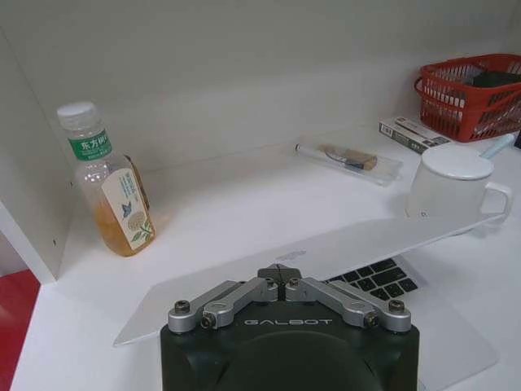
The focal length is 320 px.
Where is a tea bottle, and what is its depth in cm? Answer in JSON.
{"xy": [107, 191], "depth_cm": 38.0}
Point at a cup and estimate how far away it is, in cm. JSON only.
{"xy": [452, 191], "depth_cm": 39.8}
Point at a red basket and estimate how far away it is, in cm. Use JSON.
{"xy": [472, 98], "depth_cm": 57.4}
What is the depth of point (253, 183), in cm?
57.1
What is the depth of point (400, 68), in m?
0.680
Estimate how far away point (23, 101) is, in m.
0.450
